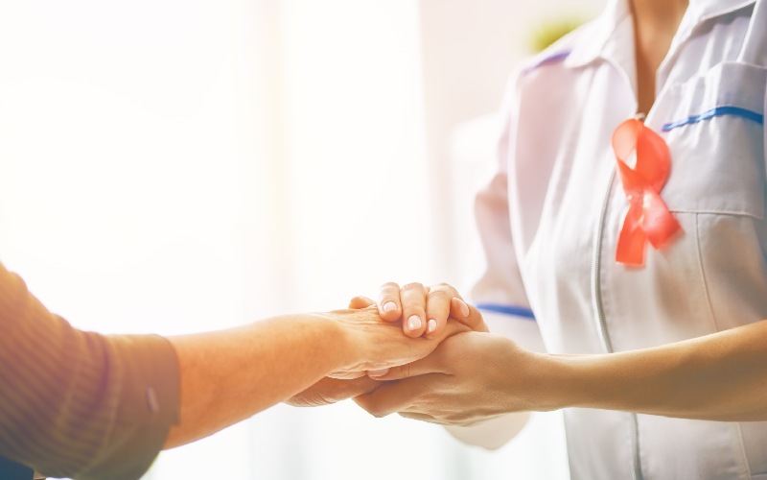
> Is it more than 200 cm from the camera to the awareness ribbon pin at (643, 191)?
no
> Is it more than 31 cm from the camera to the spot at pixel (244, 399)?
yes
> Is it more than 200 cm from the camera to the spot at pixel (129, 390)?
no
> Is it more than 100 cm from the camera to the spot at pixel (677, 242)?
no
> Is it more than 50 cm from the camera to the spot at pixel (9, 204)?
yes
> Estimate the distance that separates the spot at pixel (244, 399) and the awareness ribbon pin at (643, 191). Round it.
approximately 36 cm
